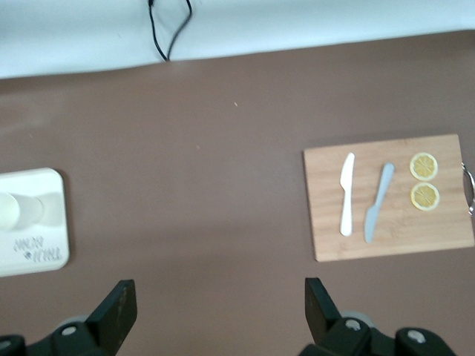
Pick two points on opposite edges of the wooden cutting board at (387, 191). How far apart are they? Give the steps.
Actual size ≈ 23.8 cm
Opposite edges: (383, 141), (394, 254)
Apparent size = √((394 − 383)² + (254 − 141)²) = 114 px
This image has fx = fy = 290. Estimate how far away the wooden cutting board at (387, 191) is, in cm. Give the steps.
Depth = focal length × actual size ÷ apparent size = 290 × 23.8 ÷ 114 = 60.5 cm
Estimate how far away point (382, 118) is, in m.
0.626
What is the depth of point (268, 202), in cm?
62.2
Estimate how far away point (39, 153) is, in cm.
64.4
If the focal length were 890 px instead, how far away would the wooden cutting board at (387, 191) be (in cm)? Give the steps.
Depth = focal length × actual size ÷ apparent size = 890 × 23.8 ÷ 114 = 185.8 cm
